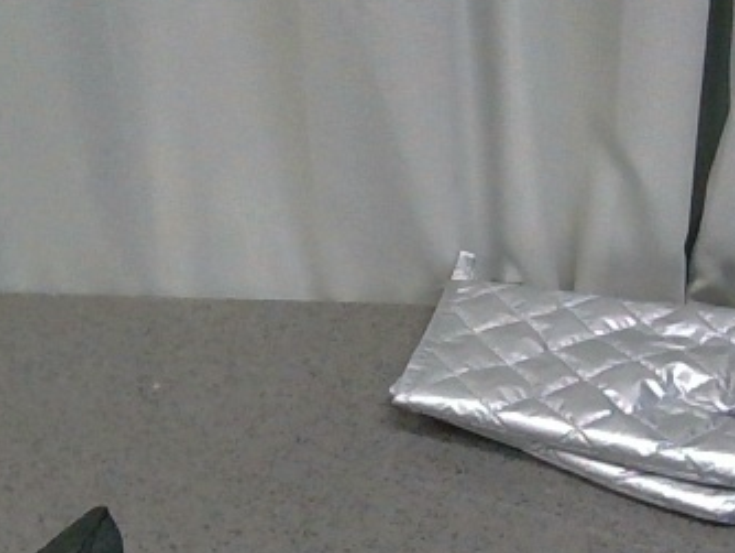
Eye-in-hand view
Operator: Tell me the distance from the viewpoint to pixel (414, 197). Answer in mm.
Robot: 621
Operator: Need depth of pixel (612, 9) from the camera. Answer in mm.
Robot: 560
Operator: Could you tell me how far apart pixel (414, 197) and pixel (612, 9) really are (mm)?
Robot: 174
Operator: Estimate the distance from the camera to pixel (725, 239). Answer in mm.
Robot: 618
Operator: What's the as-the-crow-flies distance from pixel (725, 239) to pixel (377, 100) (mm)?
Robot: 263
Operator: Estimate how far from the lens pixel (62, 194) is. Answer in mm.
Robot: 640
Operator: Determine whether pixel (86, 452) is positioned at a distance of less than 400 mm from the camera. Return a boolean.
Robot: false
Operator: Please estimate how far pixel (62, 194) lies from pixel (86, 452). Answer in mm.
Robot: 212
